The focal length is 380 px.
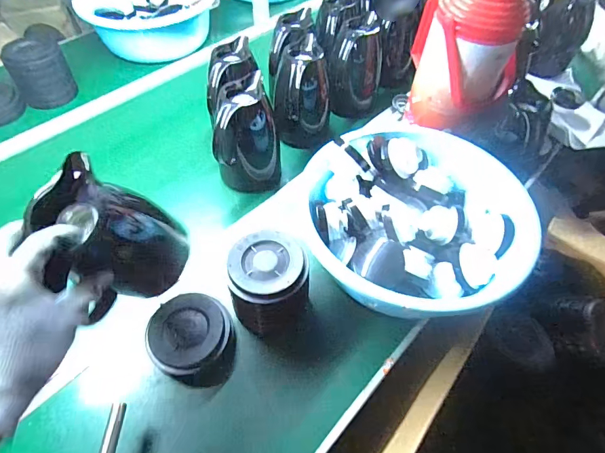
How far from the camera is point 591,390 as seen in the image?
73.3 cm

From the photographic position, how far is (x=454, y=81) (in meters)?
0.686

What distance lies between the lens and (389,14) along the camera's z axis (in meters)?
0.924

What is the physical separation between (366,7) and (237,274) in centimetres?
77.9

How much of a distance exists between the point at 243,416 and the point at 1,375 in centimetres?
33.5

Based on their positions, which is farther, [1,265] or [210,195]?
[210,195]

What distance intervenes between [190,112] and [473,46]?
25.61 inches

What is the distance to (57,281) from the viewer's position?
344mm

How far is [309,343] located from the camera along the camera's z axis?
0.606 m

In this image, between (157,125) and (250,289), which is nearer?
(250,289)

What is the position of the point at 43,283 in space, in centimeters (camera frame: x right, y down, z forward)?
(-22.4, 4.9, 33.1)

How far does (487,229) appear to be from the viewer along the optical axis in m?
0.677

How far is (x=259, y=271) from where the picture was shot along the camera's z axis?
1.778ft

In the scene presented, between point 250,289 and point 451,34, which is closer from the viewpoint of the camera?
point 250,289

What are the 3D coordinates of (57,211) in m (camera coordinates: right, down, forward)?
(-0.243, -0.015, 0.379)

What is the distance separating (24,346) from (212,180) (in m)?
0.555

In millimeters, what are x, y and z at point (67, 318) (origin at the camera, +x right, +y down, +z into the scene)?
(-203, 80, 330)

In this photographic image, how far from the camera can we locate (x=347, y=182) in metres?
0.680

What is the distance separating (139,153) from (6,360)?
63.1cm

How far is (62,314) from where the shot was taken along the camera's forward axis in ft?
1.080

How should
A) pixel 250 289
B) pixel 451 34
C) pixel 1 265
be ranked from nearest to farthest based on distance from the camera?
pixel 1 265, pixel 250 289, pixel 451 34

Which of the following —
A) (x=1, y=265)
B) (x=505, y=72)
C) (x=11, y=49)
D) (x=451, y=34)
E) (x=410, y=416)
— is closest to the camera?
(x=1, y=265)

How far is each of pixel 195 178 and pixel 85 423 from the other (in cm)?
47.9
